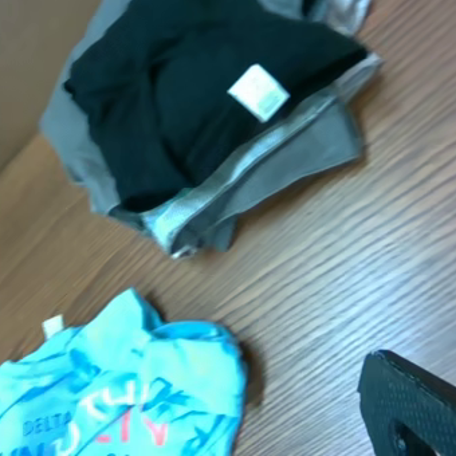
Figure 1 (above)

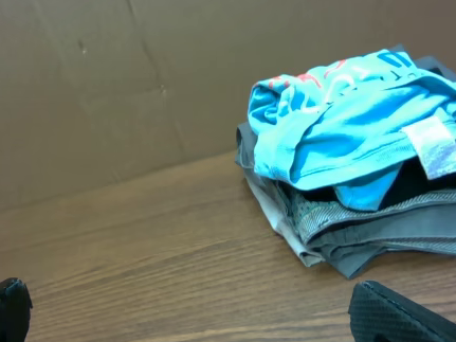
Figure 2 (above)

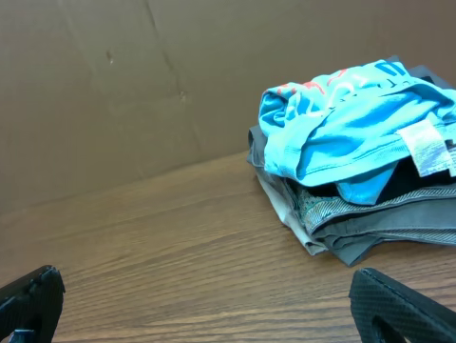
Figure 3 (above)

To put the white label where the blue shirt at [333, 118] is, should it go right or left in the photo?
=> left
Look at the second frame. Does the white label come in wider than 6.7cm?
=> nope
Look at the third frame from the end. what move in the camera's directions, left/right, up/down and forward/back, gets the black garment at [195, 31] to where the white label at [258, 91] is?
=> right by 4.2cm, down by 6.7cm, back by 5.5cm
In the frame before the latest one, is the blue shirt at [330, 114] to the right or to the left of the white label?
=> left
